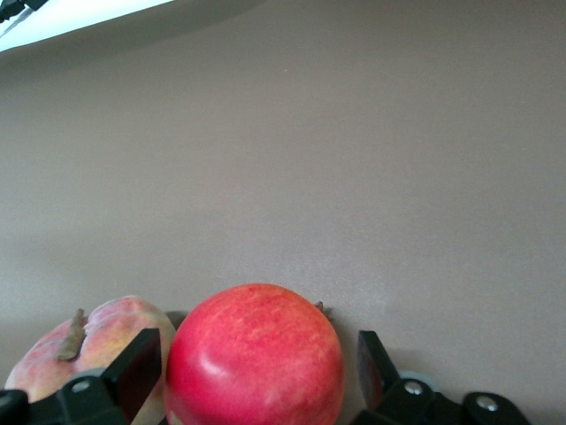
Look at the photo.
[INFO] gap fingertips the fruit at pixel 255,355: 39mm
